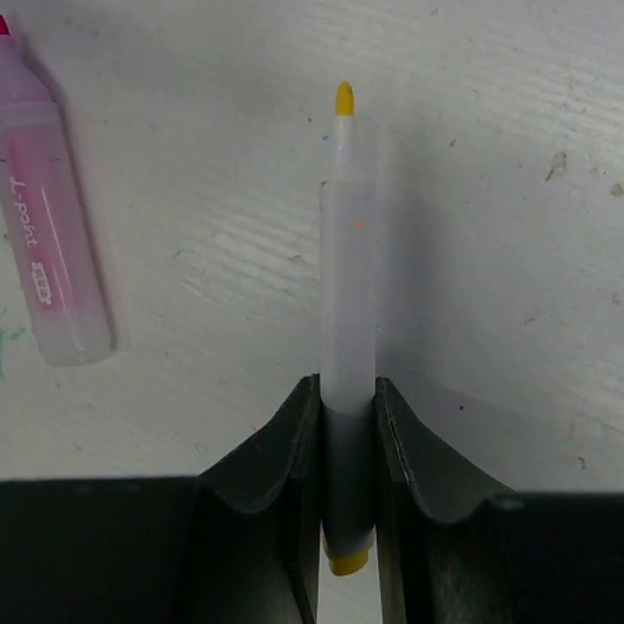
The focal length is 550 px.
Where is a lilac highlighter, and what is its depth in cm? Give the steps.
Pixel: (43, 256)
Opposite edges: (0, 201), (75, 182)
Apparent span = √((75 − 0)² + (201 − 182)²) = 77 px
True span ≈ 2.3 cm
Depth = focal length × true span ÷ apparent span = 550 × 2.3 ÷ 77 = 16.4 cm
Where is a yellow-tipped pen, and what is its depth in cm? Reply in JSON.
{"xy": [348, 263], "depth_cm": 11.9}
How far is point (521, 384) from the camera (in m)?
0.145
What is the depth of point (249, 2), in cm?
14.1
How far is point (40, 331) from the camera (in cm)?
16.7
